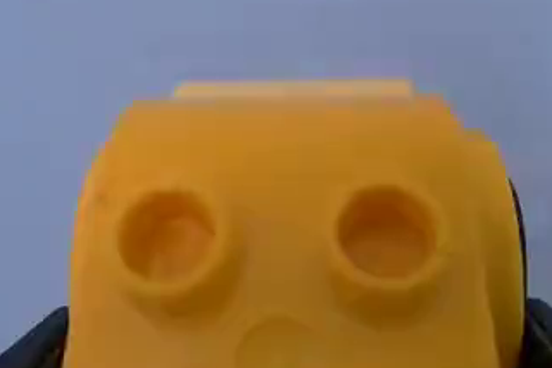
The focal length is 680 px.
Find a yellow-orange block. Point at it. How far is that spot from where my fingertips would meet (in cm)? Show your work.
Where the fingertips would meet: pixel (305, 343), depth ≈ 9.5 cm
Yellow-orange block: pixel (283, 277), depth ≈ 6.5 cm
Forward = object depth - fingertip depth = 6.5 - 9.5 = -3.0 cm
Right of the fingertips ≈ -0.2 cm
Down from the fingertips ≈ -1.7 cm
Total distance = sqrt(forward^2 + right^2 + down^2) = sqrt((-3.0)^2 + (-0.2)^2 + (-1.7)^2) = 3.5 cm
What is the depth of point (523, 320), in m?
0.078
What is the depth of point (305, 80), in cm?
16.2
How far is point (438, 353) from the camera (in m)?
0.063
